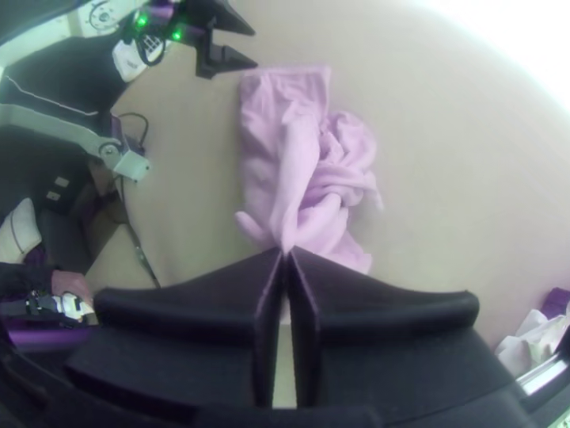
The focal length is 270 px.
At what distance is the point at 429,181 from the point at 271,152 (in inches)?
8.80

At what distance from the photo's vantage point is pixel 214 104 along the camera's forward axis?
0.476 metres

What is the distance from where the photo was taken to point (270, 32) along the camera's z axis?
1.562 ft

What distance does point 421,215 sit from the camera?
328 millimetres

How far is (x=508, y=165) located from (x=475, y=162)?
0.194 feet

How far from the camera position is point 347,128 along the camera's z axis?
1.144 ft

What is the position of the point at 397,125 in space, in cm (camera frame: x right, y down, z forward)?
(16.5, -12.6, 36.0)

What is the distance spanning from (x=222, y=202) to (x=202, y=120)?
17.7 centimetres

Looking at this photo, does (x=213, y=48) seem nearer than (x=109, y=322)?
No

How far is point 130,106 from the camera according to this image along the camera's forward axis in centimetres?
57.9

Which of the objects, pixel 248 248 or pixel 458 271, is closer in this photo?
pixel 458 271

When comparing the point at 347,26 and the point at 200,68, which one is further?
the point at 347,26

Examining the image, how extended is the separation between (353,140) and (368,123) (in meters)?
0.060

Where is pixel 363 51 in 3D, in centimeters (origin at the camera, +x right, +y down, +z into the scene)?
(13.9, -28.0, 40.0)

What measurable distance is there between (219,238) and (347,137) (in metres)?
0.242

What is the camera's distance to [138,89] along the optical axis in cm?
58.2

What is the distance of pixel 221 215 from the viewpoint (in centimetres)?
42.3

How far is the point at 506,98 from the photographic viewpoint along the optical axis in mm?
302

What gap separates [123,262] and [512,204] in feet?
2.250

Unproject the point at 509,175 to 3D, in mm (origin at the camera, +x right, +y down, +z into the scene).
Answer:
(323, -44, 290)

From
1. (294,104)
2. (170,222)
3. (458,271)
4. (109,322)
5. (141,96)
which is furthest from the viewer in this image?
(141,96)

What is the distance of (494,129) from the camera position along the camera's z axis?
1.003 feet

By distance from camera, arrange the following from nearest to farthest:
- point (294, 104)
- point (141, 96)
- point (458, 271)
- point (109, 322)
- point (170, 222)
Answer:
point (109, 322) → point (458, 271) → point (294, 104) → point (170, 222) → point (141, 96)
